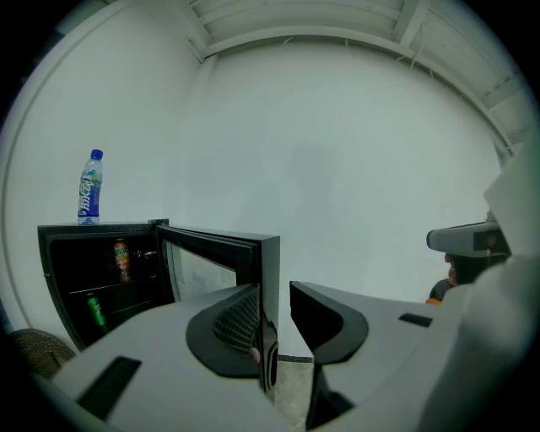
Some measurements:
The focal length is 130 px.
The camera sees the spot at pixel column 348, row 109 at a depth of 56.2 centimetres.
Of the spot at pixel column 306, row 126 and the spot at pixel column 211, row 182, the one in front from the camera's view is the spot at pixel column 306, row 126.
From the camera, the spot at pixel column 209, row 214 is more distant than the spot at pixel column 362, row 200 by 14.3 centimetres.
The spot at pixel column 302, row 104 has a depth from the camera of 61.1 centimetres.
The spot at pixel column 367, row 116 sits 54.3 centimetres from the camera.
The spot at pixel column 211, row 182 and the spot at pixel column 209, row 214 sit about 19.3 centimetres from each other.
